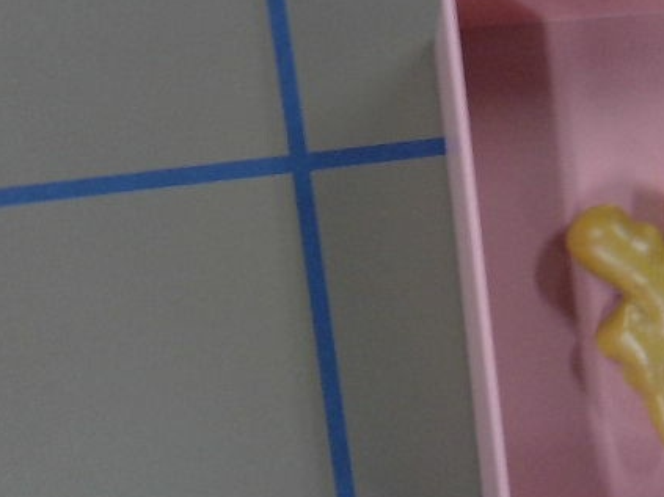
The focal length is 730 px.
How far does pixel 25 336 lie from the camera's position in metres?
0.403

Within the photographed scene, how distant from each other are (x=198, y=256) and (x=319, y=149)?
0.286ft

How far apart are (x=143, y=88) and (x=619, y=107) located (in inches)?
10.23

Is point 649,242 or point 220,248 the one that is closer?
point 649,242

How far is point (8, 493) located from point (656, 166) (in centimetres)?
39.3

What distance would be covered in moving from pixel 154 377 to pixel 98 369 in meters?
0.030

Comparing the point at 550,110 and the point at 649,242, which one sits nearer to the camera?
the point at 649,242

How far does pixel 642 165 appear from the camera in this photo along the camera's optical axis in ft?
1.288

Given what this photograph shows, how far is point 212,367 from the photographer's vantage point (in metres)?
0.402

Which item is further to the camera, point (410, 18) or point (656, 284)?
point (410, 18)

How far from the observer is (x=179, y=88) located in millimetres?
396

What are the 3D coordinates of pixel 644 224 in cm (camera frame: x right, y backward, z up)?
(16.1, -36.9, 1.2)

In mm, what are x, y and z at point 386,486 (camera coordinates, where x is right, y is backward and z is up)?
(30, -402, -129)

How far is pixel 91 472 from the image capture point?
15.93 inches

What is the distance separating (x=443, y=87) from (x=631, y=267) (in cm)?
13.3

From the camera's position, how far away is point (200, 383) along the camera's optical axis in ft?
1.319

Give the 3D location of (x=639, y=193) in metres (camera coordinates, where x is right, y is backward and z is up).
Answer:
(0.169, -0.393, 0.030)

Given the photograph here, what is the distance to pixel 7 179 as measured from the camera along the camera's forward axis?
399 mm

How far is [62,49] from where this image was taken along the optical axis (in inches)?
15.60

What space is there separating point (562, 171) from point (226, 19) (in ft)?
0.660

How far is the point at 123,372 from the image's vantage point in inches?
15.84
